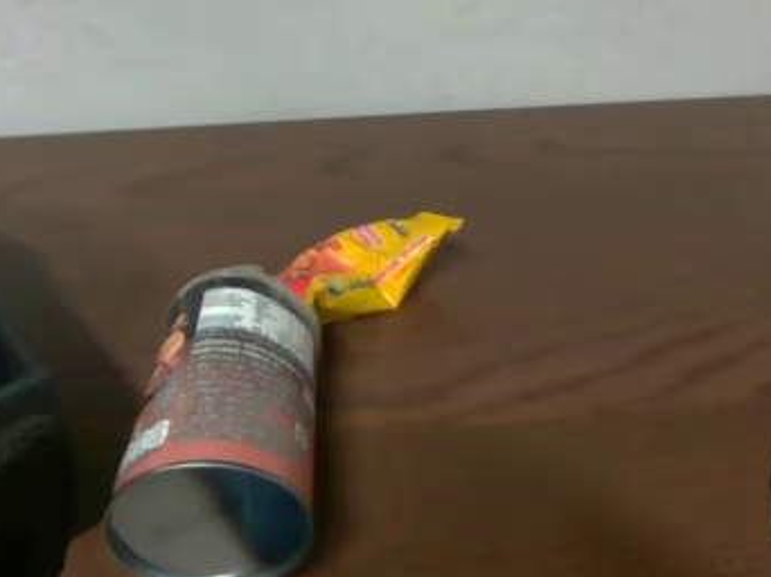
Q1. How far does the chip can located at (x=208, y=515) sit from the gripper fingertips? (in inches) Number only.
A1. 6

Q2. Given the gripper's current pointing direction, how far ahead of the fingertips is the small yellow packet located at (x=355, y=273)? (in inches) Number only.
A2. 10

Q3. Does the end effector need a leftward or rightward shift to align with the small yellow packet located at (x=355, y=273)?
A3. left

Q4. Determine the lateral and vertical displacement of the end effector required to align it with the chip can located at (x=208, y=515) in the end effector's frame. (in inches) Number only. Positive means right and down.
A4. (-3, 5)

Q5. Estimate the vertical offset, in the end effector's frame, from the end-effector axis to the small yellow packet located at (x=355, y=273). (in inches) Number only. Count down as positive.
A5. 5

